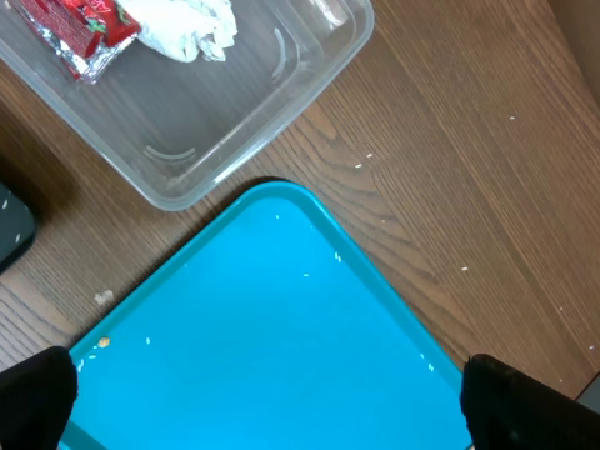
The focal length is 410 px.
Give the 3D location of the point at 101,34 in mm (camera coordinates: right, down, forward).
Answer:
(-127, -123, 251)

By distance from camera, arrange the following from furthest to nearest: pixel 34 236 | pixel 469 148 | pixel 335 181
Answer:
pixel 469 148 → pixel 335 181 → pixel 34 236

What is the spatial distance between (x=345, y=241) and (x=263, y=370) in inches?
5.61

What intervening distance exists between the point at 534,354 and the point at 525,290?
81 mm

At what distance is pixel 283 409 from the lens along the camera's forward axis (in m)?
0.390

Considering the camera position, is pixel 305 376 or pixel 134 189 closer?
pixel 134 189

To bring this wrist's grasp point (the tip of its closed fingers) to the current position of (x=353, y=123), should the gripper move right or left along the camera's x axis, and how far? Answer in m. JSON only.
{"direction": "right", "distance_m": 0.055}

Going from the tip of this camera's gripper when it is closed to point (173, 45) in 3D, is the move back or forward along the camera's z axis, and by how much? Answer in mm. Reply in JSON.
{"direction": "forward", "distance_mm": 182}

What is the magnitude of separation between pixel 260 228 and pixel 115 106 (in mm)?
152

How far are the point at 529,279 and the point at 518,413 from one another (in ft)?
1.445

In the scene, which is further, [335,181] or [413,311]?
[413,311]

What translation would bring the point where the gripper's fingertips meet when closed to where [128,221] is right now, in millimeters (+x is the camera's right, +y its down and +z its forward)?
(-133, -37, 227)

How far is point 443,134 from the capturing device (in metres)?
0.403

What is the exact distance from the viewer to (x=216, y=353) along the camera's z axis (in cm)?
36.0

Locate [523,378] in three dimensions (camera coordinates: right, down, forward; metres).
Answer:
(0.043, 0.030, 0.081)

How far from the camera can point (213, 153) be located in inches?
13.10

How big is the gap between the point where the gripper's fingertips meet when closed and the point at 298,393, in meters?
0.324

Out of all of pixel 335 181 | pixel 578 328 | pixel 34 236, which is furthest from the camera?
pixel 578 328

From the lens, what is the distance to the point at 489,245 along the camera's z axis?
0.440m

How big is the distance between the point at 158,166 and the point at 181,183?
0.075 feet

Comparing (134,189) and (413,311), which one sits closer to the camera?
(134,189)

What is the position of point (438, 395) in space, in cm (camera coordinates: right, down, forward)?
(14.8, 18.4, 44.6)

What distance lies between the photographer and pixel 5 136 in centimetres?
28.6

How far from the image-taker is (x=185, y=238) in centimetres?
33.9

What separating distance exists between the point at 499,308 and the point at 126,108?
0.423 meters

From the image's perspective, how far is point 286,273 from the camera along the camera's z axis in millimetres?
370

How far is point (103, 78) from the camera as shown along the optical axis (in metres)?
0.299
